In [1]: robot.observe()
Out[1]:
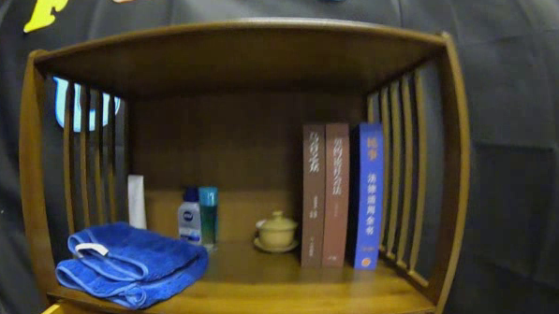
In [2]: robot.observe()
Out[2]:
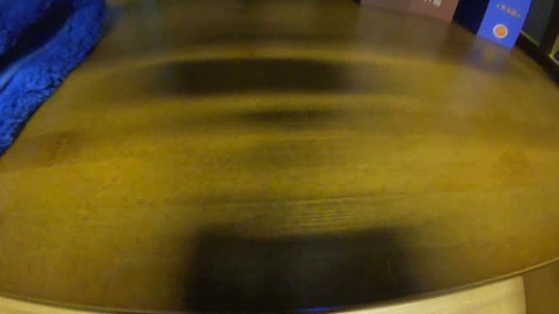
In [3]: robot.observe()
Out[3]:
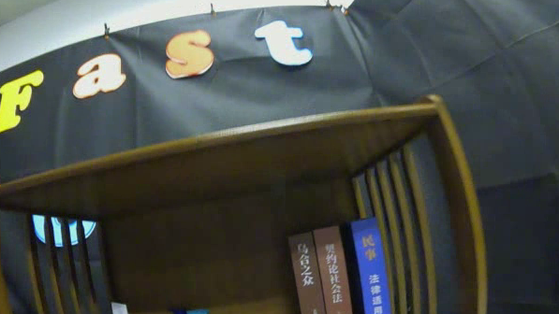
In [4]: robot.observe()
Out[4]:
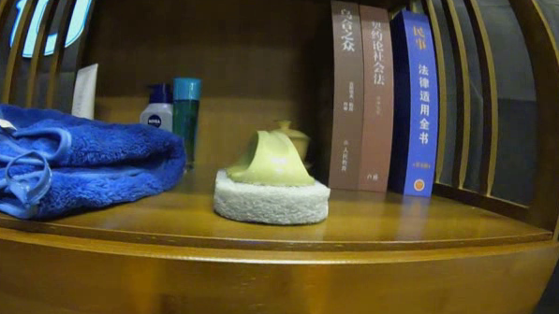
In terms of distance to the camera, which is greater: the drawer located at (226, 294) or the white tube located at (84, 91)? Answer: It would be the white tube.
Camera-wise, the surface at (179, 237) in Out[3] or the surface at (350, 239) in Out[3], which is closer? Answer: The surface at (350, 239) in Out[3], I think.
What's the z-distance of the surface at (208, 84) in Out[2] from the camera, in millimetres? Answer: Roughly 118mm from the viewpoint.
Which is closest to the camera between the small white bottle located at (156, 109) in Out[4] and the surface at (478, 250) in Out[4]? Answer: That would be the surface at (478, 250) in Out[4].
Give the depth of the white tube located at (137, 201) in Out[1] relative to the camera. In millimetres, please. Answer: Roughly 553mm.
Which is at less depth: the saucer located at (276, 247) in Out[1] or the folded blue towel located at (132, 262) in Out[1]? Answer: I'd say the folded blue towel.
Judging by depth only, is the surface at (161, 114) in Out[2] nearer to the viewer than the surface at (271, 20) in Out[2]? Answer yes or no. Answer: Yes
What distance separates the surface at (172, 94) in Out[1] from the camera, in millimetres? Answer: Close to 611mm.
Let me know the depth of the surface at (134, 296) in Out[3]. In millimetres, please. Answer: Around 506mm.
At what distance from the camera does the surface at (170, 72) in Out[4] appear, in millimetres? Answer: Somewhere near 453mm.
